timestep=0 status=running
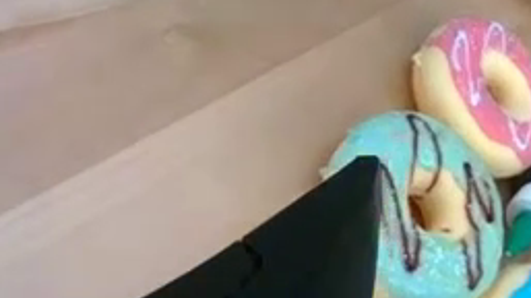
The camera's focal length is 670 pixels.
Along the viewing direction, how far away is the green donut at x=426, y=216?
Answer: 0.269 m
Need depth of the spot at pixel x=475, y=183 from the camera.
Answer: 0.273 m
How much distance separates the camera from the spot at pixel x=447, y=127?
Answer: 0.282 m
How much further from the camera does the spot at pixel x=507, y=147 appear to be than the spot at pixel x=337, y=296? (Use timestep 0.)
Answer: 0.220 m
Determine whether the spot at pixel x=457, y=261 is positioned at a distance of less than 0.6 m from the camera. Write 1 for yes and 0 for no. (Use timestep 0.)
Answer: 1
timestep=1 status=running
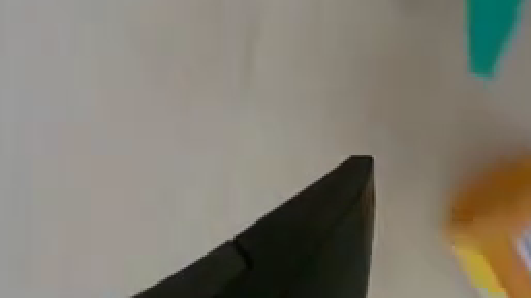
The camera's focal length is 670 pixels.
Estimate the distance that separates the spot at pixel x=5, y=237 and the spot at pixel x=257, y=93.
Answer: 0.082 m
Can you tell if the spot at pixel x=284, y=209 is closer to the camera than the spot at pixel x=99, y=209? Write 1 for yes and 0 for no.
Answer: 1
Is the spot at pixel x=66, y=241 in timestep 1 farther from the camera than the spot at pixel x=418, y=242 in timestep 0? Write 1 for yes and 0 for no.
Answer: 0
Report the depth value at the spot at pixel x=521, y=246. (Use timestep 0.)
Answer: 0.293 m
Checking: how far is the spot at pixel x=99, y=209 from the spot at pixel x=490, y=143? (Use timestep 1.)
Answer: 0.110 m
